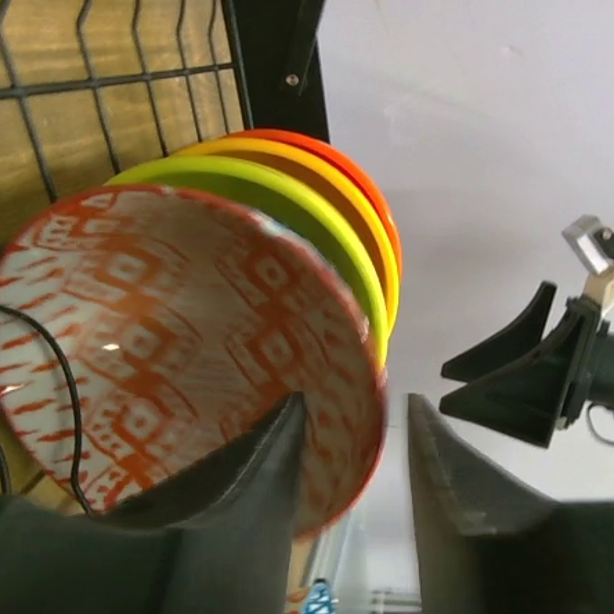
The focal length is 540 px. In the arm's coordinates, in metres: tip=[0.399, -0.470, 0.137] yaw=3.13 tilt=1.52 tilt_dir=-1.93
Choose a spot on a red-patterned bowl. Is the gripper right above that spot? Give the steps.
Red-patterned bowl: at (191, 311)
Where the gripper would land: (55, 417)
Error right in the picture ≈ -0.008 m, ignoring height (the point only appears right of the landing spot because of the viewpoint)
Error up in the picture ≈ 0.028 m
Picture right, in the arm's axes = (cos(yaw), sin(yaw)) = (cos(3.13), sin(3.13)) = (-1.000, 0.012)
Picture up, in the arm's axes = (-sin(yaw), cos(yaw)) = (-0.012, -1.000)
Move = error right · picture right + error up · picture up = -0.008 · (-1.000, 0.012) + 0.028 · (-0.012, -1.000) = (0.008, -0.028) m
New position = tip + move = (0.399, -0.470) + (0.008, -0.028) = (0.407, -0.498) m
Length of the move = √(0.008² + (-0.028)²) = 0.029 m
Lined up (within 0.02 m)? 0.029 ≥ 0.02, so no
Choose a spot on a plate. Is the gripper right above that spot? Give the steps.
Plate: at (289, 159)
Where the gripper would land: (55, 417)
Error right in the picture ≈ 0.003 m
Error up in the picture ≈ 0.088 m
Picture right, in the arm's axes = (cos(yaw), sin(yaw)) = (cos(3.13), sin(3.13)) = (-1.000, 0.012)
Picture up, in the arm's axes = (-sin(yaw), cos(yaw)) = (-0.012, -1.000)
Move = error right · picture right + error up · picture up = 0.003 · (-1.000, 0.012) + 0.088 · (-0.012, -1.000) = (-0.004, -0.088) m
New position = tip + move = (0.399, -0.470) + (-0.004, -0.088) = (0.395, -0.558) m
Length of the move = √((-0.004)² + (-0.088)²) = 0.088 m
Lined up (within 0.02 m)? 0.088 ≥ 0.02, so no
